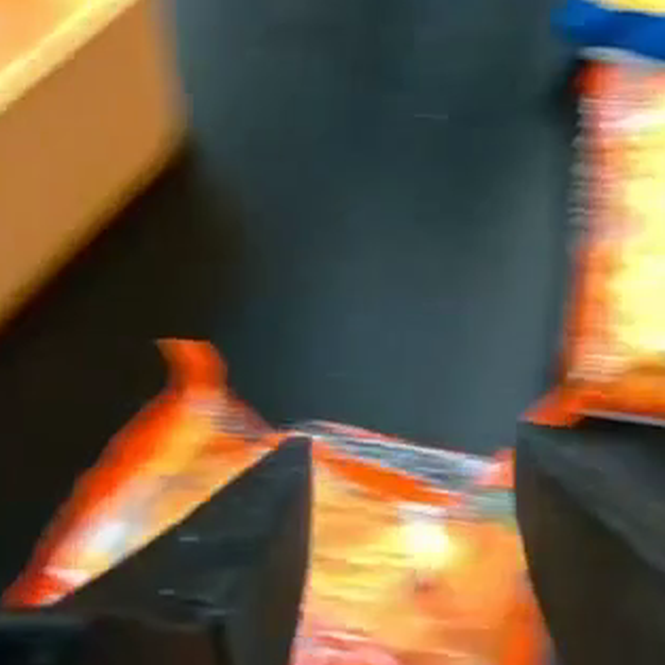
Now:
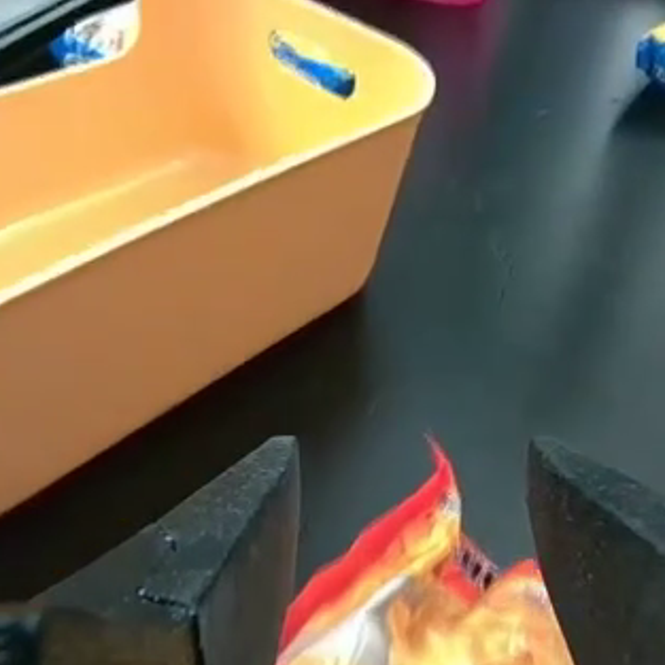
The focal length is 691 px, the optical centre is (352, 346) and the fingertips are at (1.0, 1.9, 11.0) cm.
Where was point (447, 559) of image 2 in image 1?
[217, 439]
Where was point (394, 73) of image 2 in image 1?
out of view
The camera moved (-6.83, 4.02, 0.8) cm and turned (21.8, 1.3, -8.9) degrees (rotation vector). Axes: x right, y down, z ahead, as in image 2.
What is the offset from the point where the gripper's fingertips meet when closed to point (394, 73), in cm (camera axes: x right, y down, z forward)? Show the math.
Same point in image 1: out of view, so can't triangulate
Estimated depth: about 22.3 cm
Right of the camera = (x - centre x) * depth / focal length = (394 - 352) * 22.3 / 691 = 1.4 cm
Down from the camera = (y - centre y) * depth / focal length = (73 - 346) * 22.3 / 691 = -8.8 cm
Offset = (right, down, depth) - fingertips = (1.4, -8.8, 22.3) - (1.0, 1.9, 11.0) = (0.4, -10.7, 11.3) cm
Would the fingertips close on that exact spot? no
